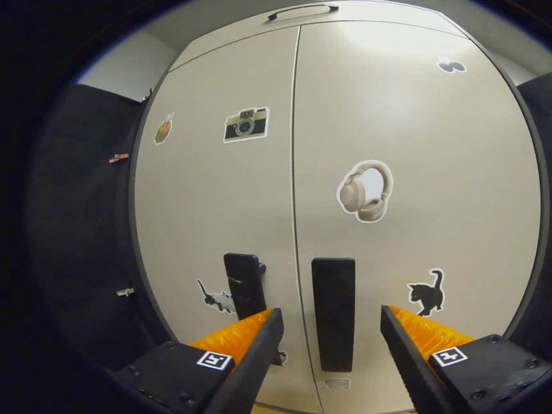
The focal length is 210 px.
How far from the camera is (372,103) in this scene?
0.14 meters

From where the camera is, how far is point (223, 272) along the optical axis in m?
0.20

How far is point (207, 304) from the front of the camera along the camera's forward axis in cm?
21.1

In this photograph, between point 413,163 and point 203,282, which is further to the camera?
point 203,282

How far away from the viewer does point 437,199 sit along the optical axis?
0.12 m

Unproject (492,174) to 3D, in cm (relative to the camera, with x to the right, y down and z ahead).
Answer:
(17.3, -3.7, 9.5)

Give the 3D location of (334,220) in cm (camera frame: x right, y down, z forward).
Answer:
(4.4, 1.1, 15.1)

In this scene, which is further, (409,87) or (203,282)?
(203,282)

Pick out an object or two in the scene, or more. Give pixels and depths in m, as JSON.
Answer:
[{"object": "headphone sticker", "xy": [366, 191], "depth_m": 0.141}]

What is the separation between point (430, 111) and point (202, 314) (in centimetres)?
34.7

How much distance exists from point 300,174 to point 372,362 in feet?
0.76

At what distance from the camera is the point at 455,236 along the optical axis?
0.368ft

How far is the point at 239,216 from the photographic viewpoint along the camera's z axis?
7.22 inches

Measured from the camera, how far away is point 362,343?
143 mm

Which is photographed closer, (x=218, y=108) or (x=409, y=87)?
(x=409, y=87)

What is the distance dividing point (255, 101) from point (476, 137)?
20.7cm

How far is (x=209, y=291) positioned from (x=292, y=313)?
0.10 metres

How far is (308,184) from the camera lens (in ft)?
0.52
